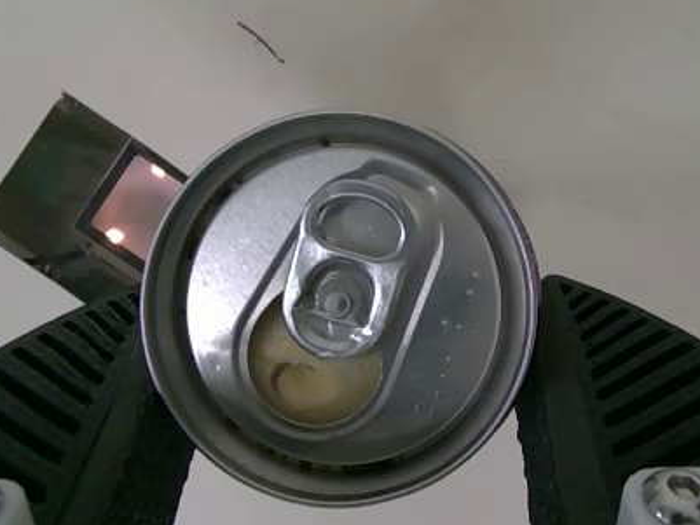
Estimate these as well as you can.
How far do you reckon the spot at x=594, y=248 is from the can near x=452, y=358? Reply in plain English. They're about 161 mm apart.
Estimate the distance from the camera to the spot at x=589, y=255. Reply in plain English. Approximately 239 mm.
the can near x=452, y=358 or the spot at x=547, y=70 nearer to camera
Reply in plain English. The can near x=452, y=358 is in front.
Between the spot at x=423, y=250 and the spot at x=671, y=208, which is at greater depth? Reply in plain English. The farther one is the spot at x=671, y=208.
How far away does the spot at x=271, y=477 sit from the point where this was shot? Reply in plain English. Estimated at 95 mm.
